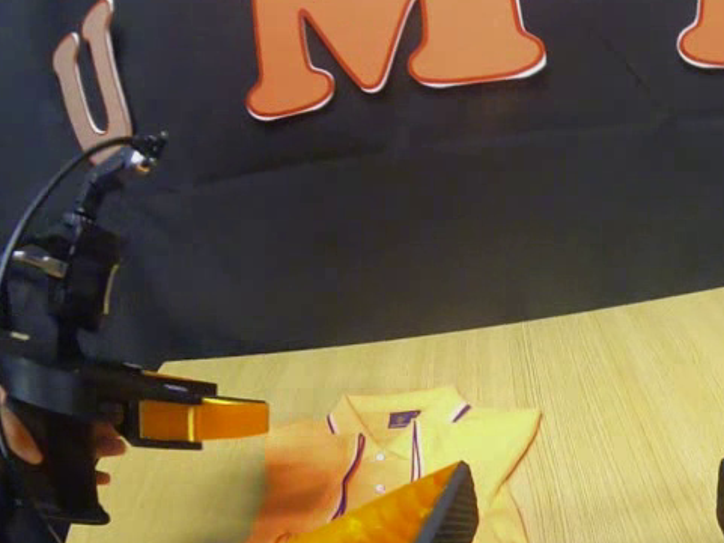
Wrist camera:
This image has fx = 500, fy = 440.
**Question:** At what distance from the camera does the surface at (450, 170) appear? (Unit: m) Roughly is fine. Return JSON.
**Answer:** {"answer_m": 0.55}

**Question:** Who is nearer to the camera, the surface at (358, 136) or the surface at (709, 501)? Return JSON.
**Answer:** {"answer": "surface at (709, 501)"}

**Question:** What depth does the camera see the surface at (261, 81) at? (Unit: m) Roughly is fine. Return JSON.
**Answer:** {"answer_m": 0.54}

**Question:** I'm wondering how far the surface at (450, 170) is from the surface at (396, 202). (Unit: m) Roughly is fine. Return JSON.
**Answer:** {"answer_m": 0.08}

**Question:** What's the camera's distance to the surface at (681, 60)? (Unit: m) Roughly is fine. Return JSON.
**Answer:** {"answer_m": 0.40}

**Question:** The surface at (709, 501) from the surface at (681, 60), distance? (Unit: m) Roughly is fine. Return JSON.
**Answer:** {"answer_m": 0.52}

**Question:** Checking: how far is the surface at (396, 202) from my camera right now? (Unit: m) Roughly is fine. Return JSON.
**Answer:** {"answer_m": 0.58}

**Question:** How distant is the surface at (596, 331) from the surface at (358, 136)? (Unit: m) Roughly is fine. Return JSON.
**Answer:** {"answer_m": 0.41}

